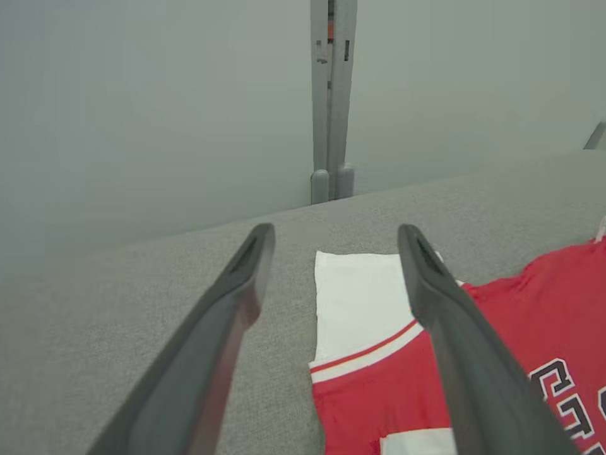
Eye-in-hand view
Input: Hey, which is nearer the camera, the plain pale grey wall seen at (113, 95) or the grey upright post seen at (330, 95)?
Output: The plain pale grey wall
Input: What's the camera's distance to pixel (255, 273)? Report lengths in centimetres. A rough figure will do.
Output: About 8 centimetres
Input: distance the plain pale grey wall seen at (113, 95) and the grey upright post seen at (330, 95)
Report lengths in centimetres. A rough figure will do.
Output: About 37 centimetres
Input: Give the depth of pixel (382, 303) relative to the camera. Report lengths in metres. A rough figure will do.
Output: About 0.29 metres
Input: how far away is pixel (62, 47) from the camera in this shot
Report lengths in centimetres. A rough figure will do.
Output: About 42 centimetres
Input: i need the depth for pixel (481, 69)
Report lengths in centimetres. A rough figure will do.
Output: About 64 centimetres
